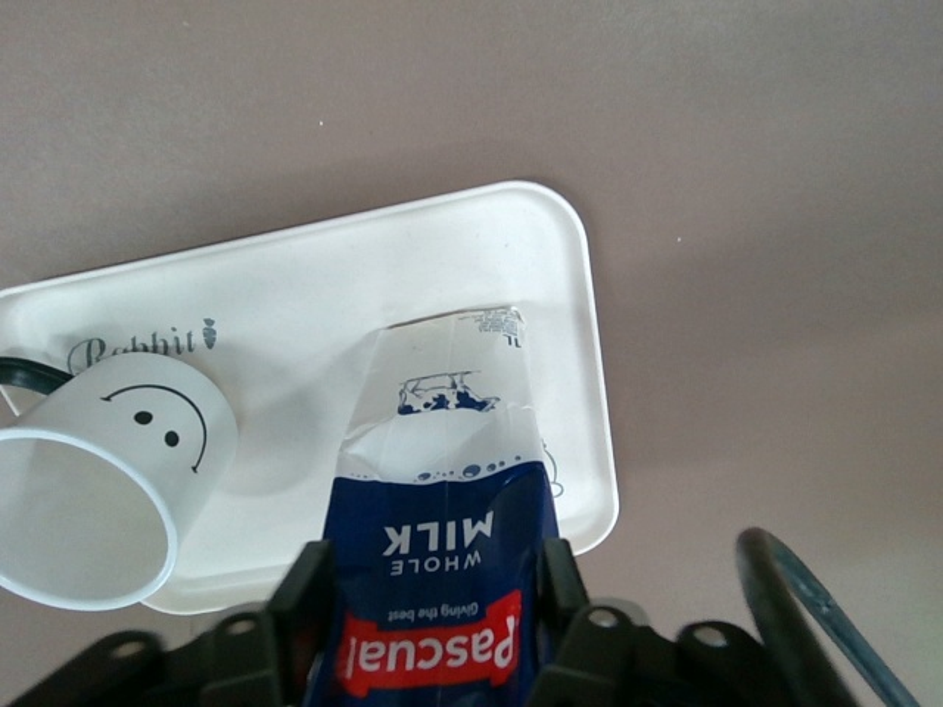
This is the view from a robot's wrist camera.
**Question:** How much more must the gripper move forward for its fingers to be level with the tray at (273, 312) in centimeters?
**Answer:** 12.7 centimetres.

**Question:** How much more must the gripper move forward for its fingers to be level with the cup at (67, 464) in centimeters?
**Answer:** 9.2 centimetres.

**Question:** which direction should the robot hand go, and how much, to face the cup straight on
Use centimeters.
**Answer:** Left: 17.2 centimetres and up: 0.0 centimetres.

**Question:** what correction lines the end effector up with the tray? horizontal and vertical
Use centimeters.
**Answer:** Left: 8.8 centimetres and up: 6.7 centimetres.

